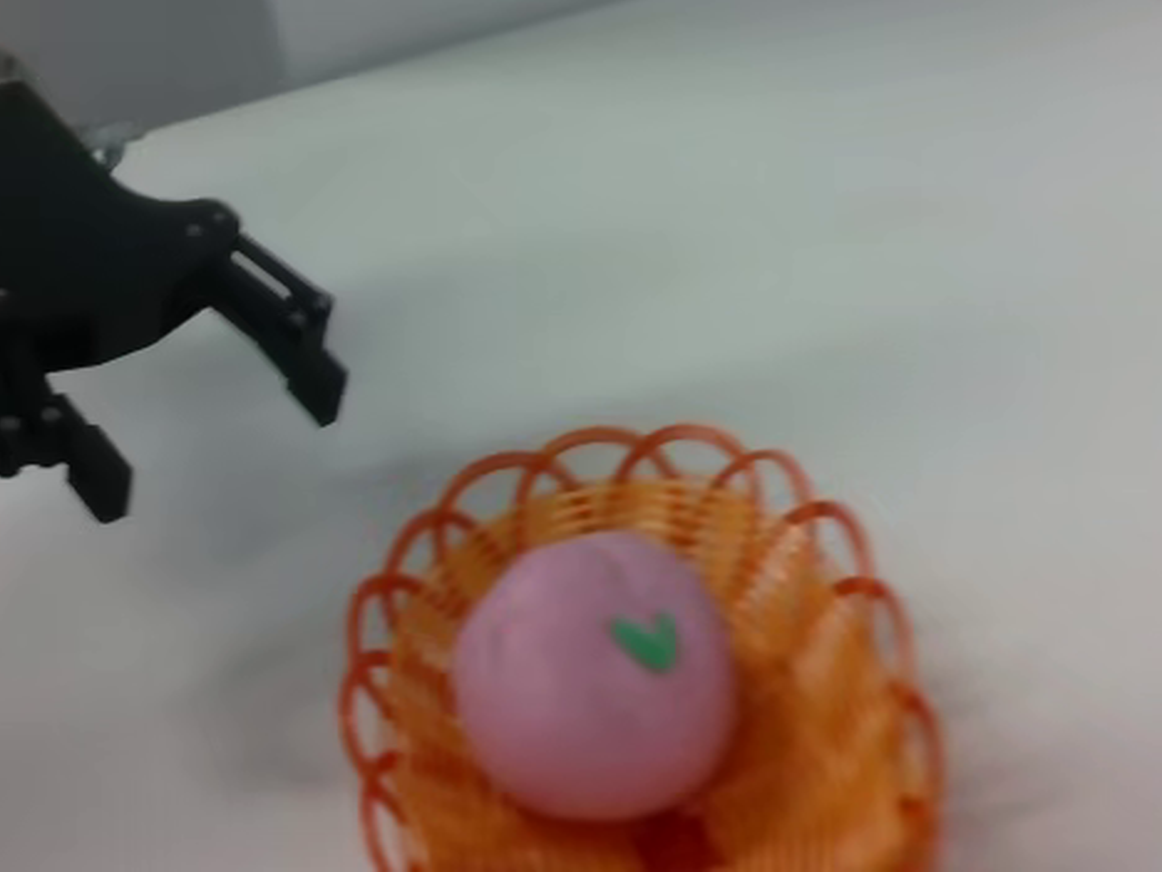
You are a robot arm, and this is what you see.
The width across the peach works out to six centimetres.
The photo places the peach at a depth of thirty-one centimetres.
